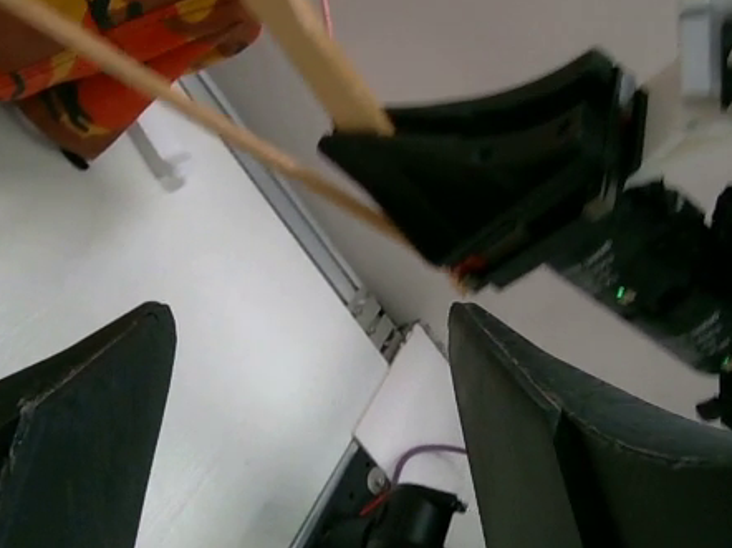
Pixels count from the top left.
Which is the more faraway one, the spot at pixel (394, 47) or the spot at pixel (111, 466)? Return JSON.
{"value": "spot at pixel (394, 47)"}
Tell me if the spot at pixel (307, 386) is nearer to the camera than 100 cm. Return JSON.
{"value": true}
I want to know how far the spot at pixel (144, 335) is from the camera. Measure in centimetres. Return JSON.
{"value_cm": 12}
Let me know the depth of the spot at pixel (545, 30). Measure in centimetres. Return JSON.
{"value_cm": 56}
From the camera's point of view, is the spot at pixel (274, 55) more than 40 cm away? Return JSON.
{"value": true}
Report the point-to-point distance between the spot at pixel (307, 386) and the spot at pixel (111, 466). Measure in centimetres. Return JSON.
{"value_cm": 58}
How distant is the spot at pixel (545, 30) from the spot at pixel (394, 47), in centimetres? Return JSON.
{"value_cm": 14}
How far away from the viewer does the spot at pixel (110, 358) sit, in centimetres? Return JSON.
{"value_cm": 11}
